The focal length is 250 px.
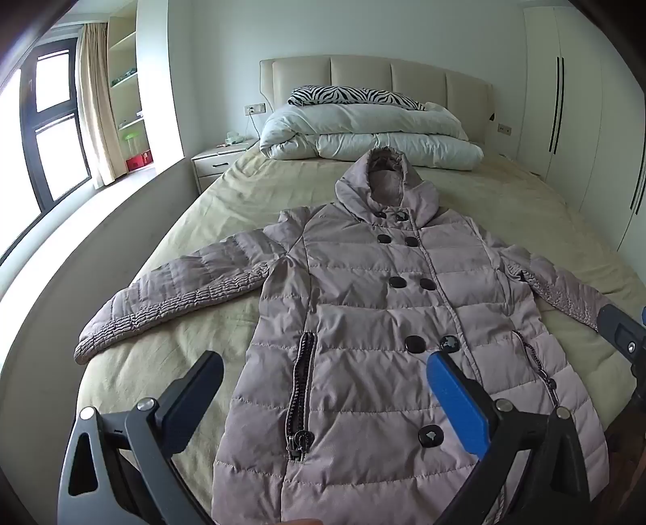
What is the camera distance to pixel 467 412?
0.068 m

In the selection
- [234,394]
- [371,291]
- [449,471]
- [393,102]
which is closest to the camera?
[449,471]

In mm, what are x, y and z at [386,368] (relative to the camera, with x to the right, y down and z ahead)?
(69, 97, 251)

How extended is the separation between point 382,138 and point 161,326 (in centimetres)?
95.4

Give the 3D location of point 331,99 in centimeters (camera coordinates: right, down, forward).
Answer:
(3.3, -72.1, 80.1)

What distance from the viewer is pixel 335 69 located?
1255 mm

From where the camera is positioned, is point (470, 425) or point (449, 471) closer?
point (470, 425)

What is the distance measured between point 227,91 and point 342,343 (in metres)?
2.113

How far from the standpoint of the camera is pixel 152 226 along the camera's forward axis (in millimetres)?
1200

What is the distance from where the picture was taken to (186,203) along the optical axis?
1.559m

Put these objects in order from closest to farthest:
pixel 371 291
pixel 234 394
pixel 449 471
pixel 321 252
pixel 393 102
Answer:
pixel 449 471 < pixel 234 394 < pixel 371 291 < pixel 321 252 < pixel 393 102

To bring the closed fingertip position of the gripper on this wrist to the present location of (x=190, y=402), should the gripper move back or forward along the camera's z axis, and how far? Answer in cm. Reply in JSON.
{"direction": "back", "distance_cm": 5.4}

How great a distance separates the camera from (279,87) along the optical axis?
1.346m

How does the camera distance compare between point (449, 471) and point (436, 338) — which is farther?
point (436, 338)

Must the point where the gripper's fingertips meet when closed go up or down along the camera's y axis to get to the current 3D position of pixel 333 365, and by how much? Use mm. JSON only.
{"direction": "down", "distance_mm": 58}

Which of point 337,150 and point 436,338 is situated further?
point 337,150

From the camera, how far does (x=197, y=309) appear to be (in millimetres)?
338

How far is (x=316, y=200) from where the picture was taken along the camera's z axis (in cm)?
62.1

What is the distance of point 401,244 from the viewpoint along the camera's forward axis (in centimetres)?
44.1

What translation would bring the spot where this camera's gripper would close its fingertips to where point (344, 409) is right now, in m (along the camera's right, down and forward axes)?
(0.021, 0.092, 0.087)

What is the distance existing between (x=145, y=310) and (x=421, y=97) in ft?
6.457

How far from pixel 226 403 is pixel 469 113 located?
7.203ft

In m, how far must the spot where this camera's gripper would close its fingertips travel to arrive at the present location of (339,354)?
0.143

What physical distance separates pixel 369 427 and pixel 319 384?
0.068m

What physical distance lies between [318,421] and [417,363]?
5.00 inches

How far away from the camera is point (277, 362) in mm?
263

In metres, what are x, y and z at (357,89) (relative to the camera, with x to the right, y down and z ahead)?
(0.146, -0.793, 0.802)
